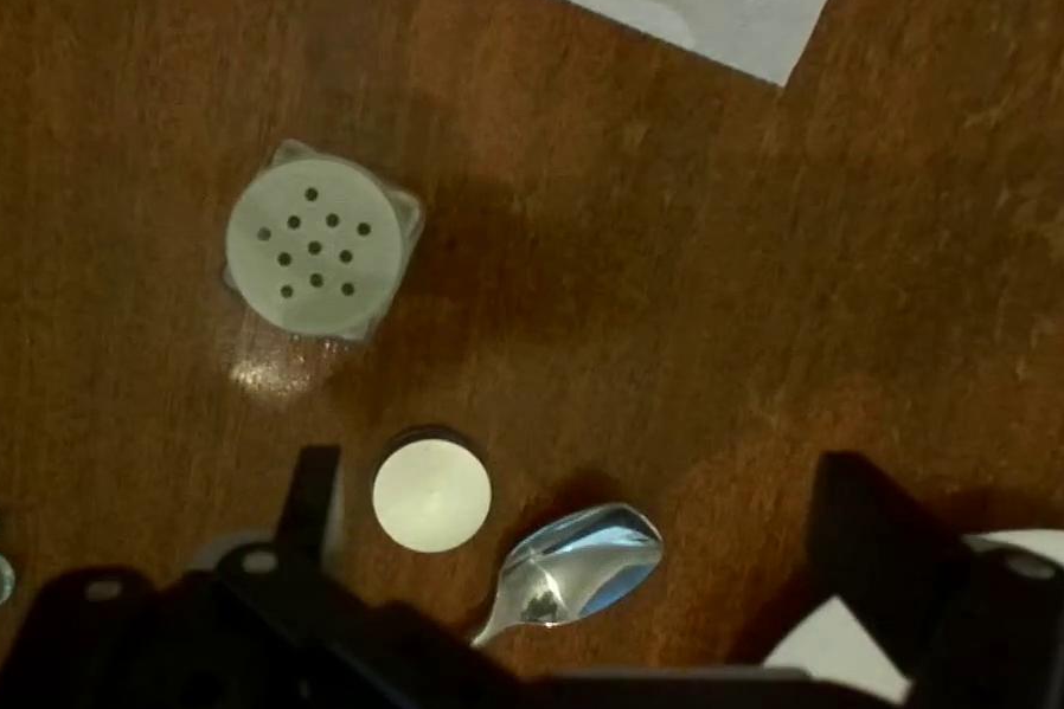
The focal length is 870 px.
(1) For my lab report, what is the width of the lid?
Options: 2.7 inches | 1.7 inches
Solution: 1.7 inches
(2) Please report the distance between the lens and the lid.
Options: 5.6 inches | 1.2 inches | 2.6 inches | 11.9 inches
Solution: 11.9 inches
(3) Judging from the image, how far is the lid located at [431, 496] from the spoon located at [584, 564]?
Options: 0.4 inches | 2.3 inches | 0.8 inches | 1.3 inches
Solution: 2.3 inches
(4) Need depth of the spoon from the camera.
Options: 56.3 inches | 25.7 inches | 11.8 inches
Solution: 11.8 inches
